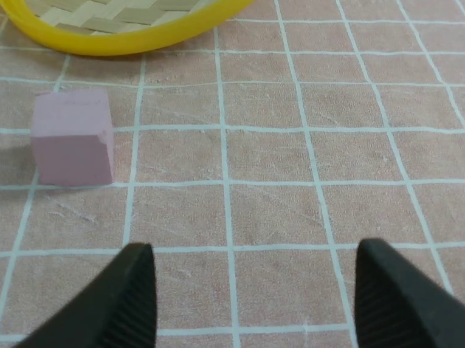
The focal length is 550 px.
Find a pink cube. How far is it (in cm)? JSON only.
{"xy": [73, 136], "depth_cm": 25.4}
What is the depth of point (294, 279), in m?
0.245
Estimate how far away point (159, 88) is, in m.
0.337
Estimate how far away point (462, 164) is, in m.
0.302
